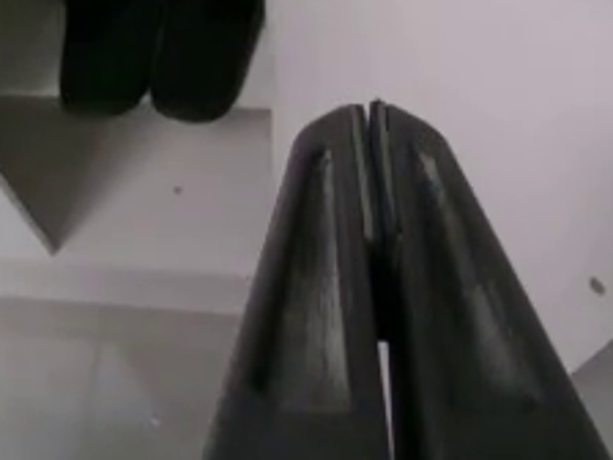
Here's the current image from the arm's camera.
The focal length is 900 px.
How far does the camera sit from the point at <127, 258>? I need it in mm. about 1007 millimeters
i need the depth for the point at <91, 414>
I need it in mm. about 1106 millimeters
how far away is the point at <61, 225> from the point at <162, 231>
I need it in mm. about 118 millimeters
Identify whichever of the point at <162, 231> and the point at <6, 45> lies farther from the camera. the point at <162, 231>
